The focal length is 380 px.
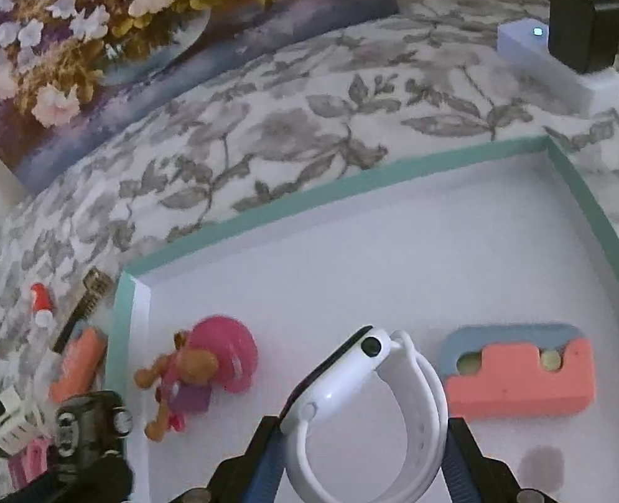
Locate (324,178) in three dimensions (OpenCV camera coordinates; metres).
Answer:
(0.010, -0.051, 0.267)

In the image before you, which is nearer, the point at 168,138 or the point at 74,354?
the point at 74,354

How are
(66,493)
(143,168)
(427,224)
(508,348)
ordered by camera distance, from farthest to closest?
(143,168), (427,224), (508,348), (66,493)

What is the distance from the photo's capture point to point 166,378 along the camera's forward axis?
194 millimetres

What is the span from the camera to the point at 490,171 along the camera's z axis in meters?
0.211

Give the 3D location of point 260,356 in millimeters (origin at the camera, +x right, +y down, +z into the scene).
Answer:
(-28, 58, 208)

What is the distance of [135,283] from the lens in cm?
25.9

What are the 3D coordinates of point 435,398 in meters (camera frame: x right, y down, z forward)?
(0.038, 0.044, 0.105)

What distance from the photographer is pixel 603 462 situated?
115 millimetres

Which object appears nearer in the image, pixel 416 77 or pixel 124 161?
pixel 416 77

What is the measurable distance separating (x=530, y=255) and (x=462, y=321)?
55 mm

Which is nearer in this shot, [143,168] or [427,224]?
[427,224]

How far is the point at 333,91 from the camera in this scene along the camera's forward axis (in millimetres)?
324

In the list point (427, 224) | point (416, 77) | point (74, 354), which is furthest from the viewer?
point (416, 77)

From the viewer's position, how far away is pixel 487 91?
26.5cm

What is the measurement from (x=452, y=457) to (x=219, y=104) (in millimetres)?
392

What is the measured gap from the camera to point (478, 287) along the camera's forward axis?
18.4 centimetres

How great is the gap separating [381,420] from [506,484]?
0.106 metres

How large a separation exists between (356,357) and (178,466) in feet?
0.533

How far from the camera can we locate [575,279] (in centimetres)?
16.6

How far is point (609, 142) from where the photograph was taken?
205 millimetres

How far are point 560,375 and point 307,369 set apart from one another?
4.95 inches

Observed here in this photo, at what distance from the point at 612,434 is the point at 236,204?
28.0 centimetres
